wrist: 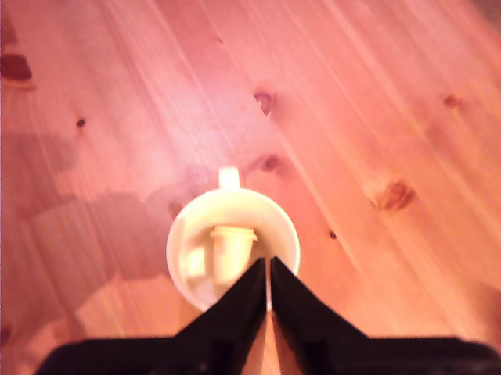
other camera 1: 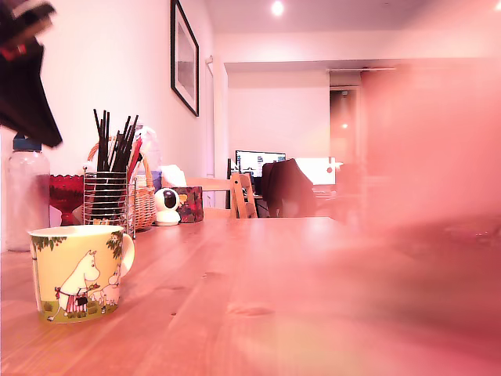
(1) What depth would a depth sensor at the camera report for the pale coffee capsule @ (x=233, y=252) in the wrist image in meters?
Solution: approximately 0.261 m
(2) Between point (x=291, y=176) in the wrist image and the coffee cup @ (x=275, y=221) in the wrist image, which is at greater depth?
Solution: point (x=291, y=176) in the wrist image
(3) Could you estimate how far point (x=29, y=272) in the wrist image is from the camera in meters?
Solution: approximately 0.274 m
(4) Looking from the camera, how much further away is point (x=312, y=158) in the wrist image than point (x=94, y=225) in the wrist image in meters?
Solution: approximately 0.045 m
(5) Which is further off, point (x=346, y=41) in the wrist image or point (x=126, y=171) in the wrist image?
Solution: point (x=346, y=41) in the wrist image
